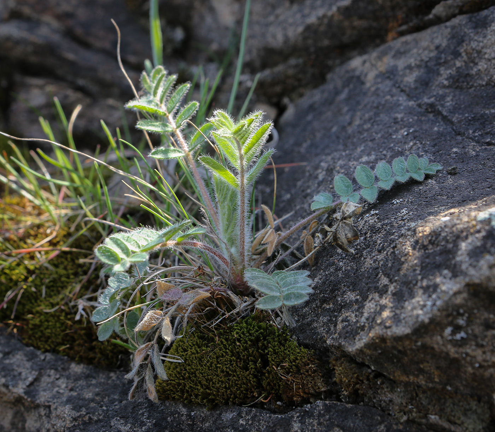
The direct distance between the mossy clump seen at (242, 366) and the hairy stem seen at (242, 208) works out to 56 millimetres.
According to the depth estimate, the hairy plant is 174 millimetres from the camera.
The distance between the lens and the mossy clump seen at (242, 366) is 163 millimetres.
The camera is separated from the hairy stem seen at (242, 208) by 167 millimetres.
